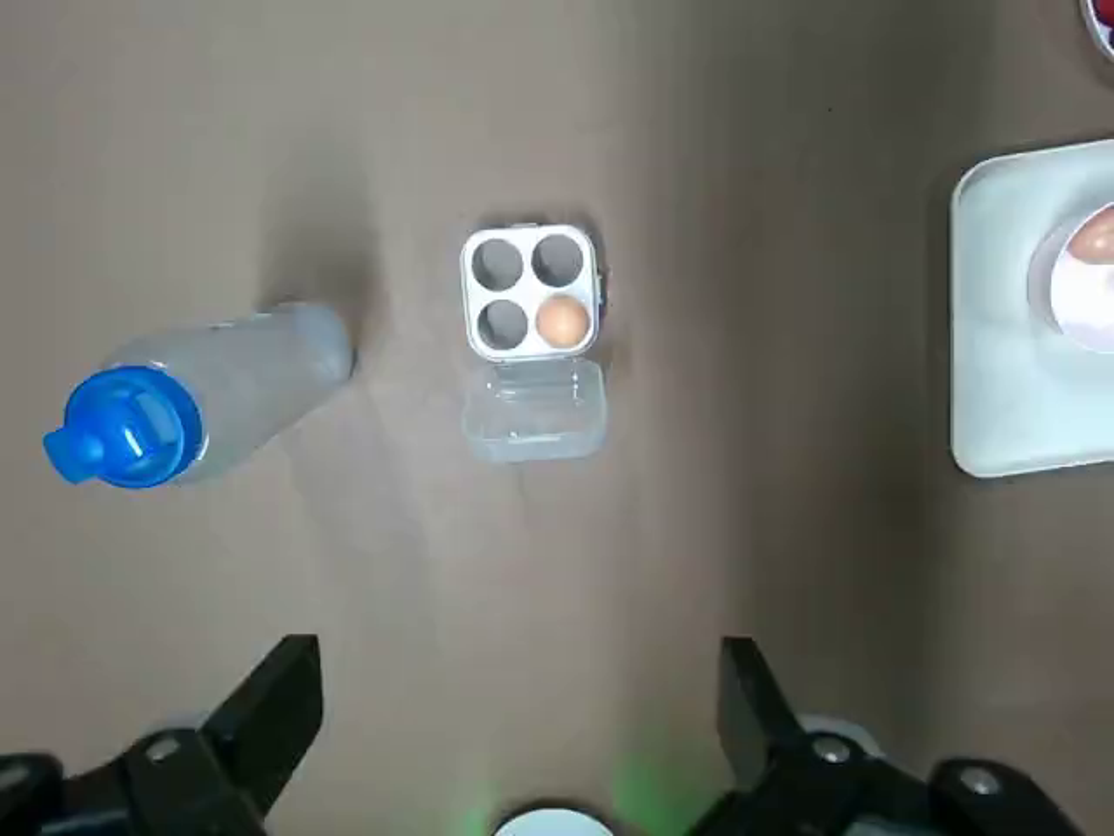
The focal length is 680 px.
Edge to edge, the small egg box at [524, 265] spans 10.5 centimeters.
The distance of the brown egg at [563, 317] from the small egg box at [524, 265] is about 5.2 centimeters.
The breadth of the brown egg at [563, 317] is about 4.0 centimeters.
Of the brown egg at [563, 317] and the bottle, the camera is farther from the brown egg.
